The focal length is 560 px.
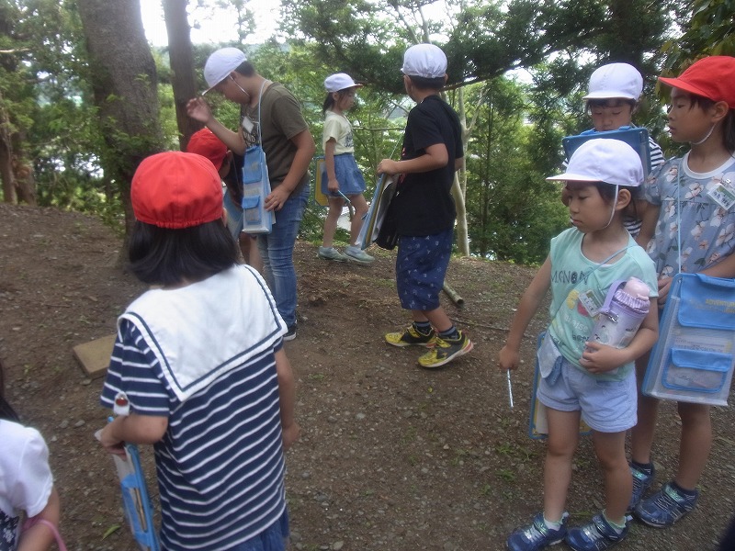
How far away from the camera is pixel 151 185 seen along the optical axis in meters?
1.25

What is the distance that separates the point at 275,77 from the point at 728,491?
10929 mm

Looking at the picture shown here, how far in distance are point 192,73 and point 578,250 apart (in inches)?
168

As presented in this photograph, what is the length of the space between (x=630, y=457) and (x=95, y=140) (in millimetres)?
3484

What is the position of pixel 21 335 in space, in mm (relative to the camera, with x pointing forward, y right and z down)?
(3270, -2028, 353)

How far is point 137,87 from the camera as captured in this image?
11.8ft

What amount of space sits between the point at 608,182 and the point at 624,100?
0.89m

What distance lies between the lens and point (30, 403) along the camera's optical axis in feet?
9.33

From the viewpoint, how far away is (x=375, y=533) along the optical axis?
225cm

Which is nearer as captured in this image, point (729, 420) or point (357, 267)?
point (729, 420)

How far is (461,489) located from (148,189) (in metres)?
1.93

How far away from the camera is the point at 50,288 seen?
147 inches

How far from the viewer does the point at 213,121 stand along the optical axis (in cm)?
313

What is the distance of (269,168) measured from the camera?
3.29 metres

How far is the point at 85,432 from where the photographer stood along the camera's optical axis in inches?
106

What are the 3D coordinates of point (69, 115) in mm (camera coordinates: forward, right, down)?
(3410, -1823, -981)

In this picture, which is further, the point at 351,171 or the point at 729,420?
the point at 351,171

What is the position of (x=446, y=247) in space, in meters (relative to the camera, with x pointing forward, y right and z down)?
(3.21, 0.45, -0.16)

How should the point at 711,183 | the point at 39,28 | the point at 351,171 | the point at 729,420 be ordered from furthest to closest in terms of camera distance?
the point at 39,28 > the point at 351,171 > the point at 729,420 > the point at 711,183

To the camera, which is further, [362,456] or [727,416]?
[727,416]

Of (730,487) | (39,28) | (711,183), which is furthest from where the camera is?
(39,28)

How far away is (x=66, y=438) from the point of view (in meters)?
2.64

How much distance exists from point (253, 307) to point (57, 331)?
253 centimetres
